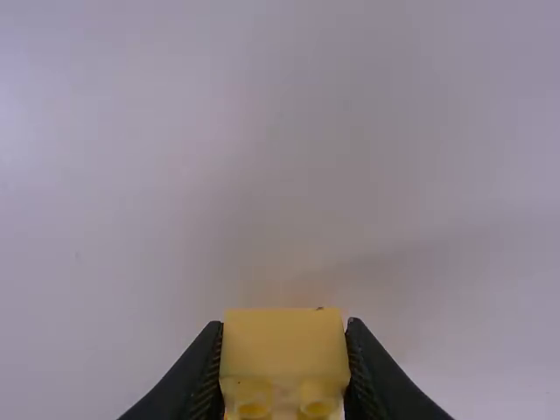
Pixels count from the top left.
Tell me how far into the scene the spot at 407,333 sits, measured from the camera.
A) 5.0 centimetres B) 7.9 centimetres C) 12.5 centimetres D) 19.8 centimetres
C)
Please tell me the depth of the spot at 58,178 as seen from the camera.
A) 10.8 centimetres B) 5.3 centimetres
A)
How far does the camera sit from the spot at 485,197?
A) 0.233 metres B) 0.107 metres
B)
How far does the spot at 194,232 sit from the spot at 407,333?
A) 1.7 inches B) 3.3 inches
B)
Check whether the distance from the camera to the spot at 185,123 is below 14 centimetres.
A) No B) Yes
B)
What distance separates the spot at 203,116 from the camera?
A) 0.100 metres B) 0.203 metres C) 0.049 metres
A)
